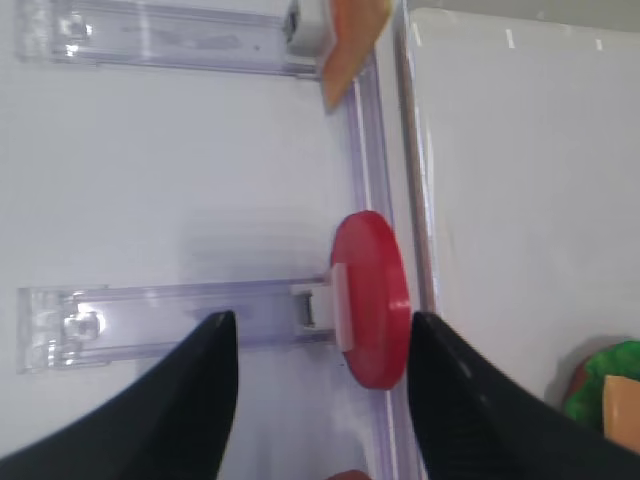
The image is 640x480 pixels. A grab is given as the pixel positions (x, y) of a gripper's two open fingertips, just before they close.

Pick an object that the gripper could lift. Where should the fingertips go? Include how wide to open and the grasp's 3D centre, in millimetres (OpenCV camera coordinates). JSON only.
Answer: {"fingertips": [[358, 201], [384, 404]], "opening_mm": 90, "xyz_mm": [22, 36, 219]}

